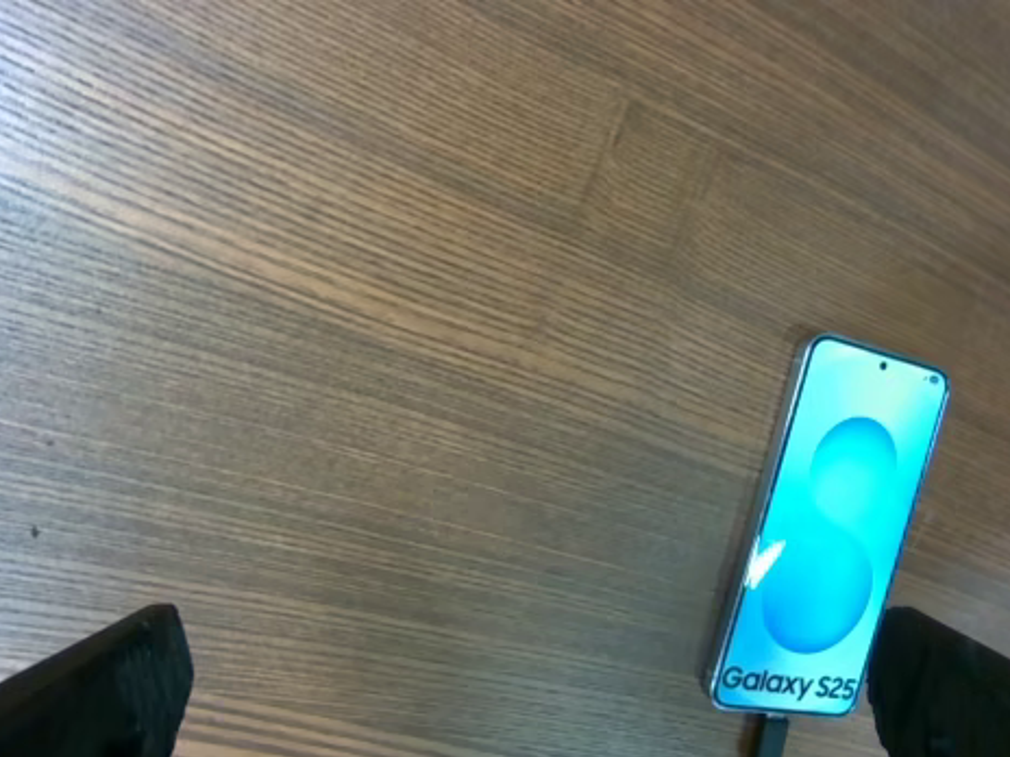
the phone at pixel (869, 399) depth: 10.5 inches
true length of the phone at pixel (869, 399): 5.7 inches
